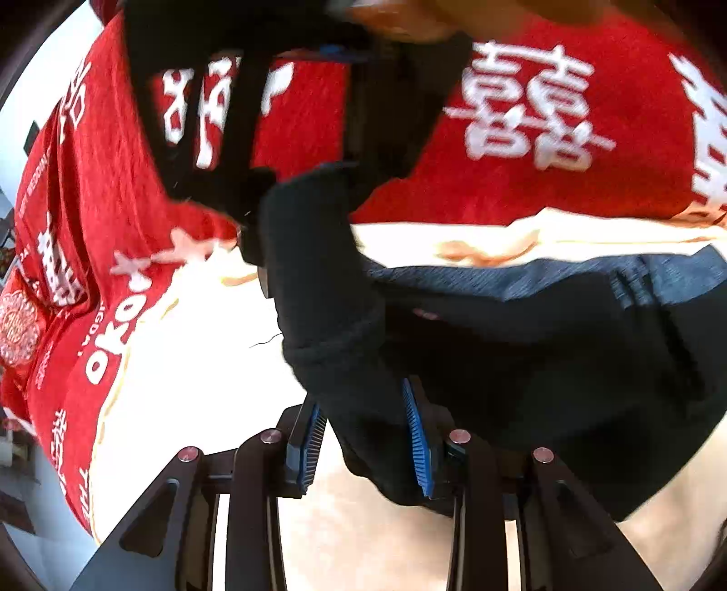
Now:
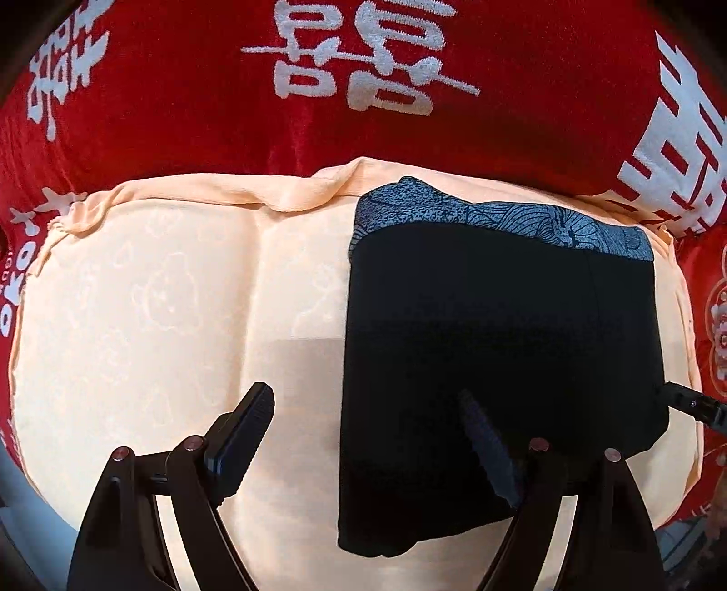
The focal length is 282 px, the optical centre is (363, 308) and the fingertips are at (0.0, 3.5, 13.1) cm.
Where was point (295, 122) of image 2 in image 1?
[490, 178]
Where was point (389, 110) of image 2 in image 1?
[562, 167]
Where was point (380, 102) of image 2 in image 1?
[556, 161]
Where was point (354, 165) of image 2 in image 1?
[543, 216]
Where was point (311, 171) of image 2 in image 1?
[506, 222]
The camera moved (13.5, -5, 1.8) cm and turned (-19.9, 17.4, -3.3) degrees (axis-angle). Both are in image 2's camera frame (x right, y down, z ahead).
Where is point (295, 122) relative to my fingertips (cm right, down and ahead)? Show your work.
In image 1: (490, 178)
Lens distortion: too large to triangulate
Depth by eye ≈ 20.4 cm
Right of the camera ≈ -6.1 cm
Down from the camera ≈ -16.4 cm
From the fingertips = (right, down, depth) − fingertips = (-6.1, -16.4, 20.4) − (0.0, 3.5, 13.1) = (-6.1, -19.9, 7.3) cm
Between the fingers? no
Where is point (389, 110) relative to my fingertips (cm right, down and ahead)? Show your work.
In image 1: (562, 167)
Lens distortion: too large to triangulate
Depth by eye ≈ 18.9 cm
Right of the camera ≈ 2.1 cm
Down from the camera ≈ -16.3 cm
From the fingertips = (right, down, depth) − fingertips = (2.1, -16.3, 18.9) − (0.0, 3.5, 13.1) = (2.1, -19.8, 5.8) cm
Between the fingers? no
